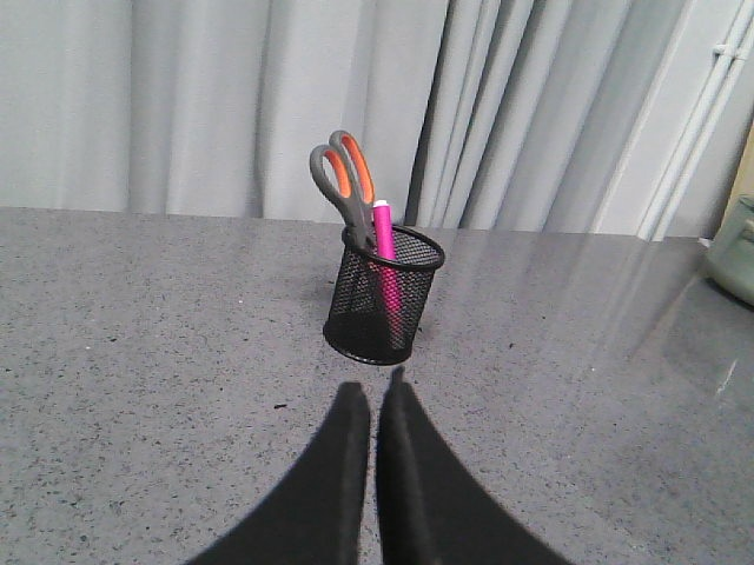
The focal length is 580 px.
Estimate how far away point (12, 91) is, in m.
0.547
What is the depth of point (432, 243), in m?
0.507
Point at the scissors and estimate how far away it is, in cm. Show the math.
Location: (351, 197)
Edge pixels: (327, 144), (373, 236)
Size in the image = sqrt((373 - 327)^2 + (236 - 144)^2) = 103 px
Actual size ≈ 8.5 cm
Distance from the camera = focal length * actual size / size in the image = 580 * 8.5 / 103 = 47.9 cm
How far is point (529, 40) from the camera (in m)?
0.827
